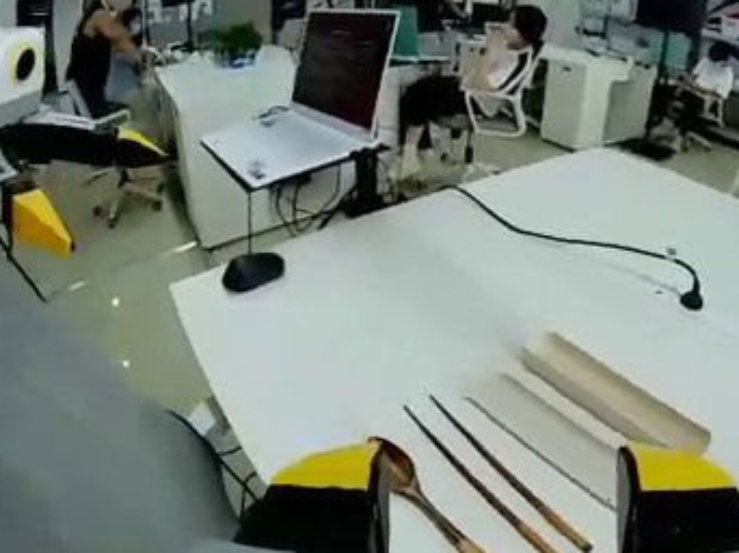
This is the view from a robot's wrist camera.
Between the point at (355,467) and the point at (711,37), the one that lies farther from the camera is the point at (711,37).
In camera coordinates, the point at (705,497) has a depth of 6cm.
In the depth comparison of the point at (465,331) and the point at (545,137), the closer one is the point at (465,331).
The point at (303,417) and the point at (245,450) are 7cm apart.
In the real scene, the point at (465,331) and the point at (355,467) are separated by 48cm, point to point.
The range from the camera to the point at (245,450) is 43cm.
